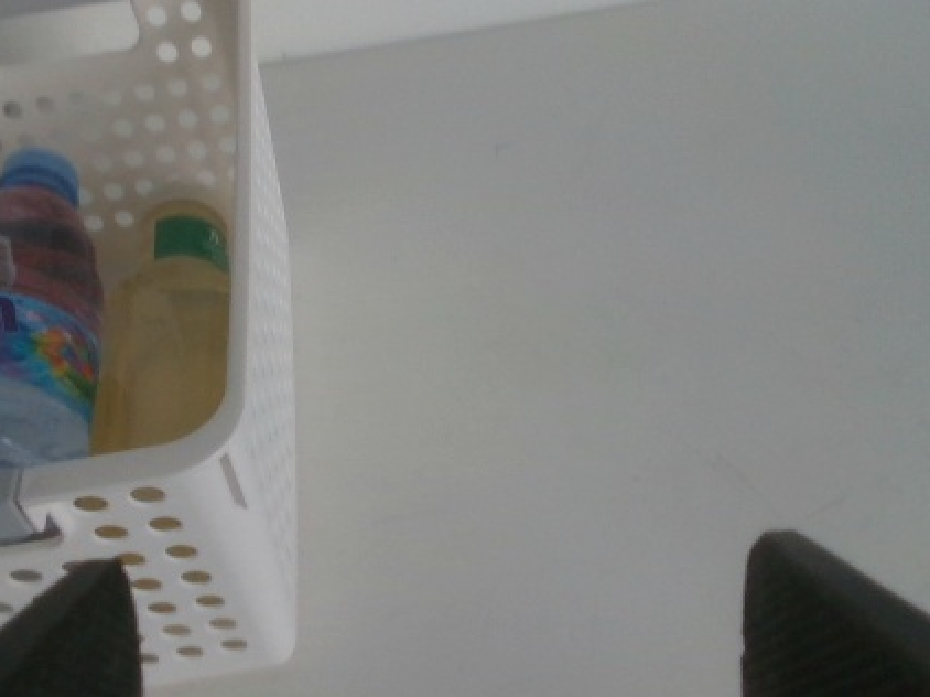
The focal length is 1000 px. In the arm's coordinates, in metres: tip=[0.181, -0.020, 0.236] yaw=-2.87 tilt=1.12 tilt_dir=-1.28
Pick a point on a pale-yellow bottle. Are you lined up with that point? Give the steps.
Pale-yellow bottle: at (164, 342)
Going straight down, the gripper lands: below the picture
Gap right in the picture ~ -0.115 m
Gap up in the picture ~ 0.224 m
Picture right, in the arm's axes = (cos(yaw), sin(yaw)) = (cos(-2.87), sin(-2.87)) = (-0.963, -0.268)
Picture up, in the arm's axes = (-sin(yaw), cos(yaw)) = (0.268, -0.963)
Move = gap right * picture right + gap up * picture up = -0.115 * (-0.963, -0.268) + 0.224 * (0.268, -0.963) = (0.171, -0.185) m
Target = tip + move = (0.181, -0.020) + (0.171, -0.185) = (0.352, -0.205) m
Distance to move = sqrt(0.171**2 + (-0.185)**2) = 0.252 m
Lined up (within 0.02 m)? 0.252 >= 0.02, so no
